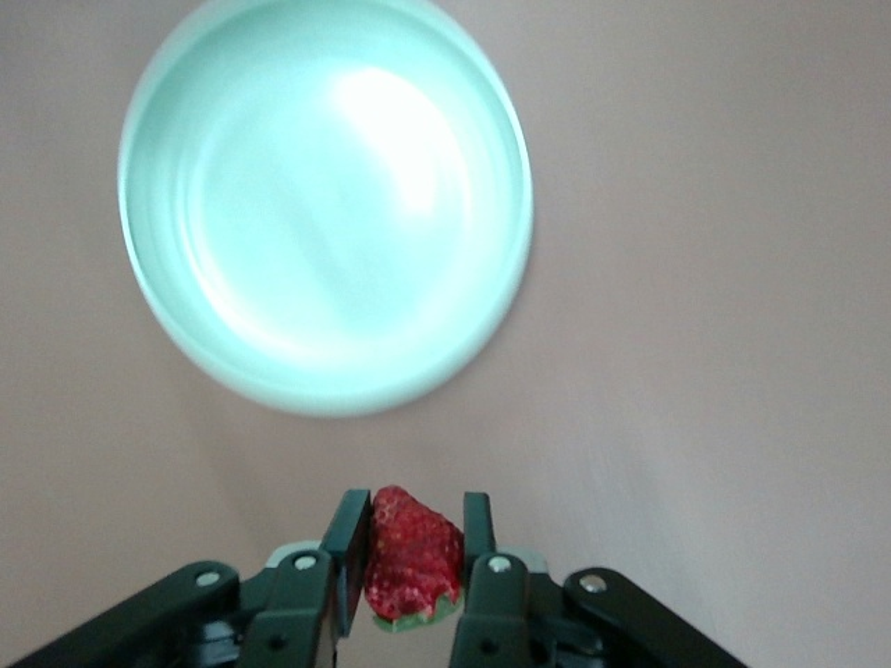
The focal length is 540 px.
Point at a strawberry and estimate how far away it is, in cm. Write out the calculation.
Position in the image: (411, 555)
Endpoints: (411, 626), (418, 501)
Apparent size = sqrt((418 - 411)**2 + (626 - 501)**2) = 125 px
Physical size ~ 3.2 cm
Depth = focal length * physical size / apparent size = 540 * 3.2 / 125 = 13.8 cm
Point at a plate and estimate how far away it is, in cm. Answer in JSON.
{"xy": [323, 202], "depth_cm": 27.6}
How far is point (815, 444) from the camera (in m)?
0.283
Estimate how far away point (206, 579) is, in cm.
10.8
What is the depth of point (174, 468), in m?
0.302
